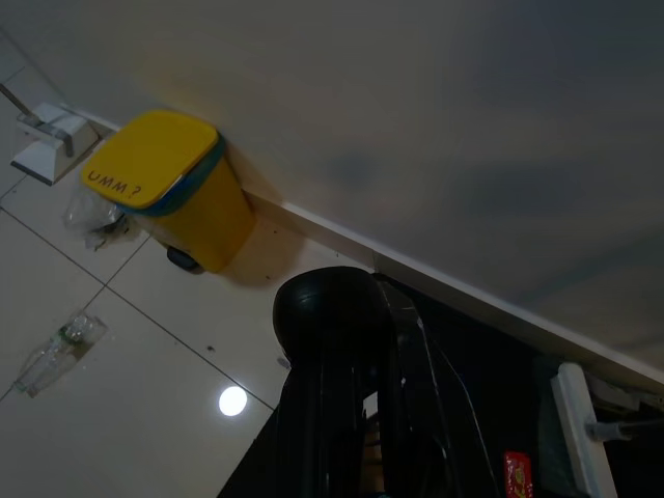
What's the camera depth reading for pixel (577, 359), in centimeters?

63.8 centimeters

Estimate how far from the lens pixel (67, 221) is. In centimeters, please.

97.3 centimeters

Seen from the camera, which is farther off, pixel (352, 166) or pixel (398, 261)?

pixel (398, 261)

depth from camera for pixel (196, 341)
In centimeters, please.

84.6 centimeters

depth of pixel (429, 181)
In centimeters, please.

51.3 centimeters

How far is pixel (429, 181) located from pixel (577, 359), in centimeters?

38.1 centimeters

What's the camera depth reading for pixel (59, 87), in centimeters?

105.6 centimeters

